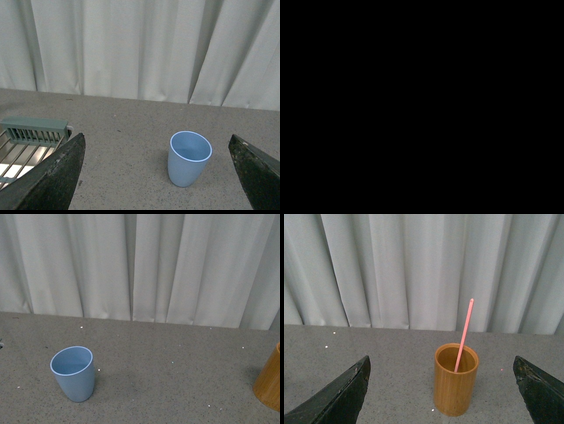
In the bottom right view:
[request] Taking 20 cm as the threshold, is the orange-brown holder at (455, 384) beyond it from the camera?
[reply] yes
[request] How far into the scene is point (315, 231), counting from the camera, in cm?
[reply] 49.0 cm
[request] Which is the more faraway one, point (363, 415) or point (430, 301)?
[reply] point (430, 301)
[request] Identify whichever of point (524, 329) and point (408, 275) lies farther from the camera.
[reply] point (524, 329)
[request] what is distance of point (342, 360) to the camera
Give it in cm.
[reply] 50.2 cm
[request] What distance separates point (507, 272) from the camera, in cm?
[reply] 56.9 cm
